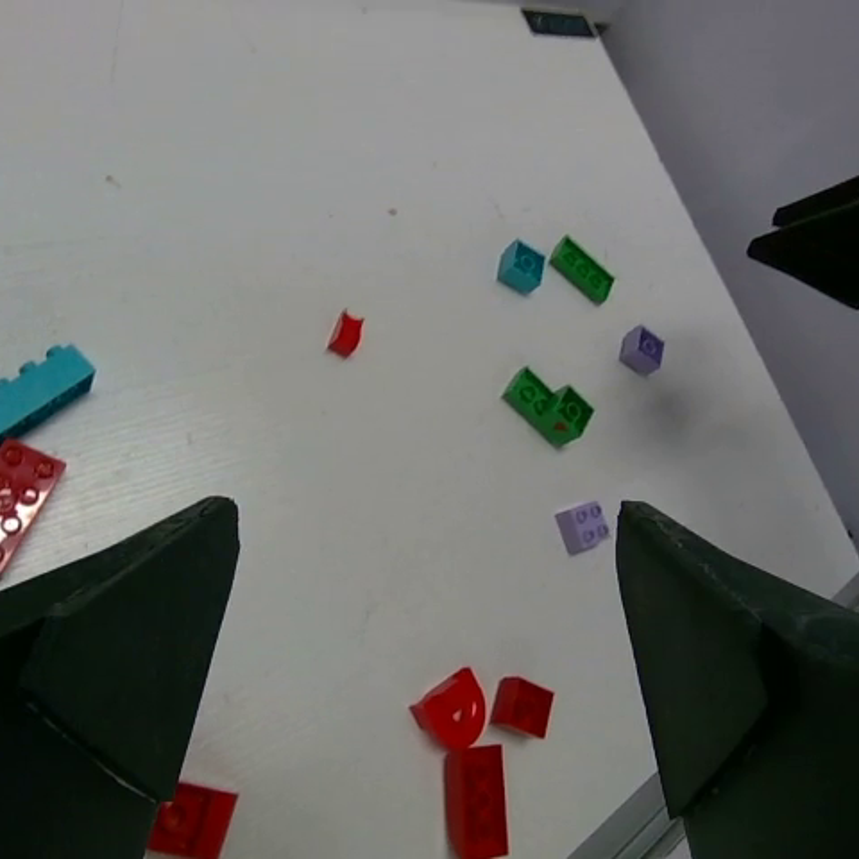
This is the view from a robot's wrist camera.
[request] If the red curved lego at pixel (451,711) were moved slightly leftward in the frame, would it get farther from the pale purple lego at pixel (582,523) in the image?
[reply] Yes
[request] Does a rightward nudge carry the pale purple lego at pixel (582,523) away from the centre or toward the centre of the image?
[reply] Away from the centre
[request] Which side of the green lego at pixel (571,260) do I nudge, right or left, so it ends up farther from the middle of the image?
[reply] Left
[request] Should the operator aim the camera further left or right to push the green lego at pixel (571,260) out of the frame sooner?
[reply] Left
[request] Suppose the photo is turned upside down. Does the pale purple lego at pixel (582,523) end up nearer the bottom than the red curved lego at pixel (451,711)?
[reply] Yes
